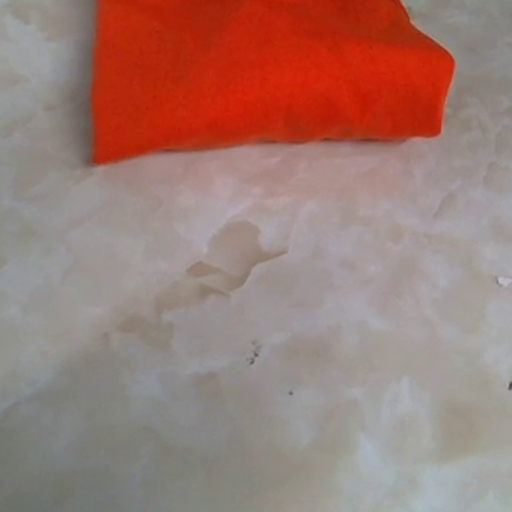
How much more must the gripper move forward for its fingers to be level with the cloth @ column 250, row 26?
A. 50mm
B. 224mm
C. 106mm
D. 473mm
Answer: B
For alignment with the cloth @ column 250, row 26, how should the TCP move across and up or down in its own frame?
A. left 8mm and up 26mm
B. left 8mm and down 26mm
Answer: A
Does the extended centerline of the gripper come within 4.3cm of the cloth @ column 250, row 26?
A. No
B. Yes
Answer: B
